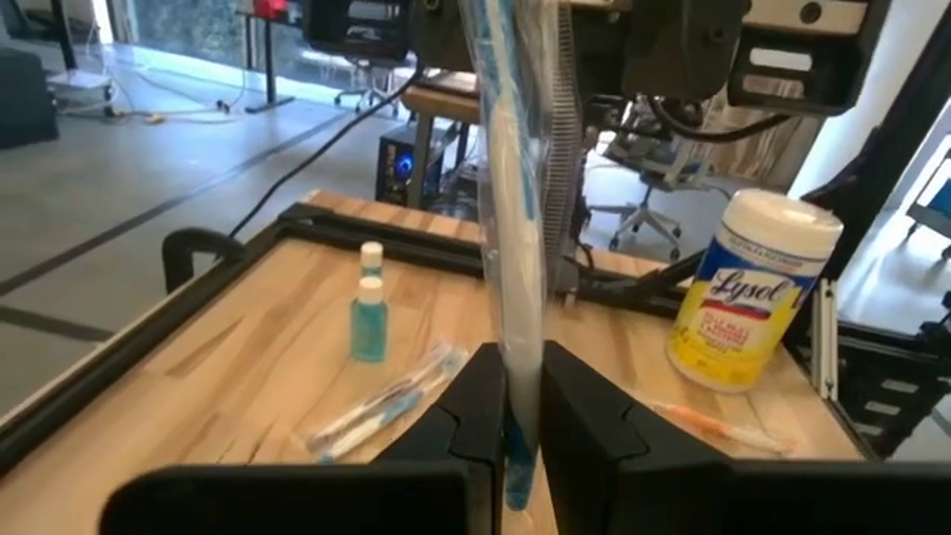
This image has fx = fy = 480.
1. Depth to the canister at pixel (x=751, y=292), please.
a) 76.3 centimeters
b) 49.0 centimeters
b) 49.0 centimeters
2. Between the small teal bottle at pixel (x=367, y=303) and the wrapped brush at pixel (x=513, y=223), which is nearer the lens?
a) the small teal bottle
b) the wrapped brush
b) the wrapped brush
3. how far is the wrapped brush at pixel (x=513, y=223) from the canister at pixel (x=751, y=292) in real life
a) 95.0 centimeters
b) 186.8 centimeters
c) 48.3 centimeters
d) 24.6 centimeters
c) 48.3 centimeters
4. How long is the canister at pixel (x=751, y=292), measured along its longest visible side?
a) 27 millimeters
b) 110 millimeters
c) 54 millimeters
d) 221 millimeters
d) 221 millimeters
